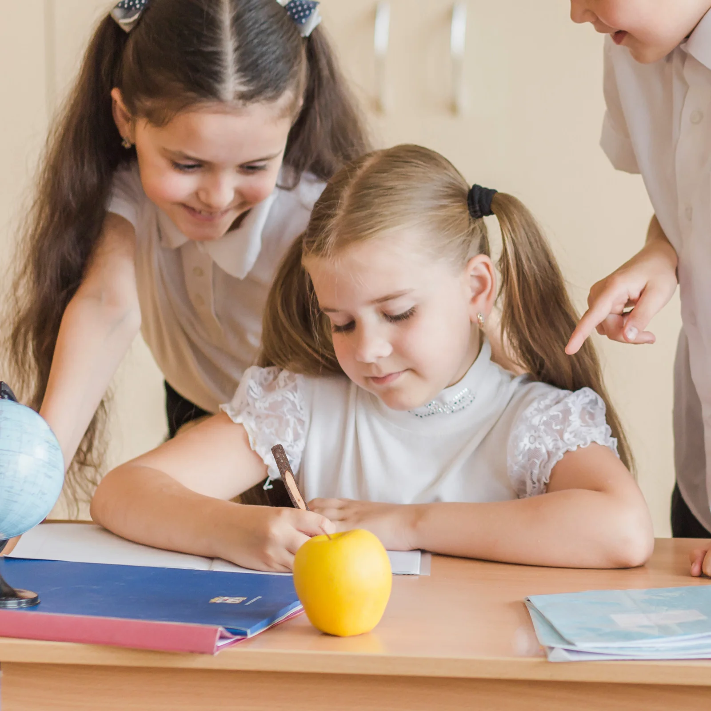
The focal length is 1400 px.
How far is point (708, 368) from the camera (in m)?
1.264
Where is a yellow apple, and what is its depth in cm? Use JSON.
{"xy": [343, 581], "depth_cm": 97.8}
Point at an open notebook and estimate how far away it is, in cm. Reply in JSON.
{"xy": [138, 554], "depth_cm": 117.0}
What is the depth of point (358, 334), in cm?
125.7
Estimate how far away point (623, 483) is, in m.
1.202
